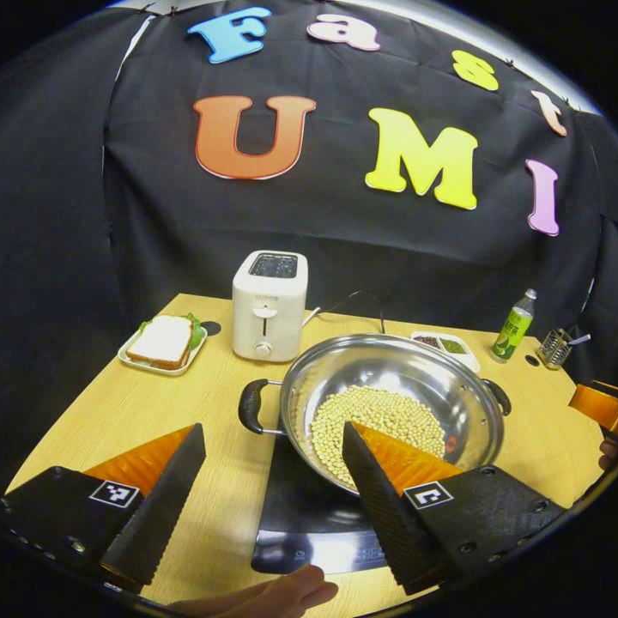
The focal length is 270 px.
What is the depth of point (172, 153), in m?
0.566
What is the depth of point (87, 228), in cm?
57.3
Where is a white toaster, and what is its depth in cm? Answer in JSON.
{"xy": [269, 305], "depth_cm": 43.1}
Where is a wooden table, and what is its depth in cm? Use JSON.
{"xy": [120, 421], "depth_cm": 33.7}
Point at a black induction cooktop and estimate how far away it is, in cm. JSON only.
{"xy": [305, 519], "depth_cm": 21.4}
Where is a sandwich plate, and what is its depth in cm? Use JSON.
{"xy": [161, 342], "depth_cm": 47.8}
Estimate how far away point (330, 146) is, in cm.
56.4
